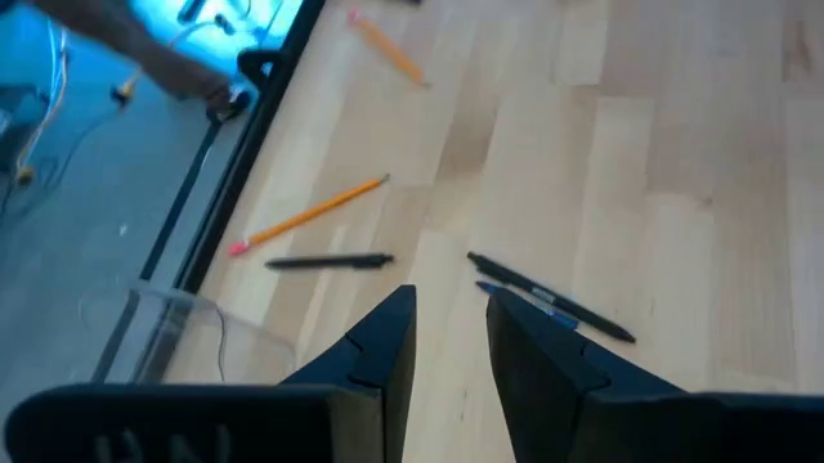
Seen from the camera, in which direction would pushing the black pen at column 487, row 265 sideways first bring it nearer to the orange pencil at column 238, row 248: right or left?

Left

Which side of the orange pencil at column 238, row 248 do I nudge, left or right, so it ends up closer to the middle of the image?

Left

